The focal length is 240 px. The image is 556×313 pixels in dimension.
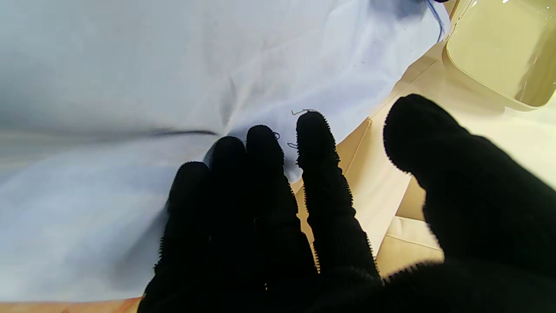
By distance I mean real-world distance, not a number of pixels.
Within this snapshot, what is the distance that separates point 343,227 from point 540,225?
0.056m

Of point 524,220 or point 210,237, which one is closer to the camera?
point 524,220

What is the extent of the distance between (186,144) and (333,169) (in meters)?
0.066

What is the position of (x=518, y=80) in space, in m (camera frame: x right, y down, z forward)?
(0.454, -0.143, 0.443)

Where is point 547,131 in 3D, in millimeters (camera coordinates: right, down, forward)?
(449, -41, 389)

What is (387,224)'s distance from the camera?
0.328 meters

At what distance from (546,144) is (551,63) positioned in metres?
0.185

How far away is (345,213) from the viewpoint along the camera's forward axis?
0.096 metres

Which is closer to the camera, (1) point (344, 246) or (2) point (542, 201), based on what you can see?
(2) point (542, 201)

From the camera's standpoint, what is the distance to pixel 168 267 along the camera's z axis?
0.081 meters

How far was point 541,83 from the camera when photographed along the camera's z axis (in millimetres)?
423

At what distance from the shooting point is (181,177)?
101 millimetres

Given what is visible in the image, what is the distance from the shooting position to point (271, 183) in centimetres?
9.9

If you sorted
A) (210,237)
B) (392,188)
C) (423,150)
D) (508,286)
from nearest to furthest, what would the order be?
1. (508,286)
2. (423,150)
3. (210,237)
4. (392,188)

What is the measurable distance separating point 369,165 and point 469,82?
0.838ft

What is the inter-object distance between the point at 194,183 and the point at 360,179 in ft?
1.057

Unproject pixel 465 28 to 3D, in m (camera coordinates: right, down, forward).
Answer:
(0.360, -0.248, 0.454)

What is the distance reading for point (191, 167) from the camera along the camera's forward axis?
0.337ft

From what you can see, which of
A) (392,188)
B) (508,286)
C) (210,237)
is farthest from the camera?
(392,188)

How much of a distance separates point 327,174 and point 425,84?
51.9cm

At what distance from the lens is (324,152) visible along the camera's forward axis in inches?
4.18

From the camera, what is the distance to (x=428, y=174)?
6.4 cm

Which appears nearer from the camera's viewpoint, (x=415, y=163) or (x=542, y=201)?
(x=542, y=201)
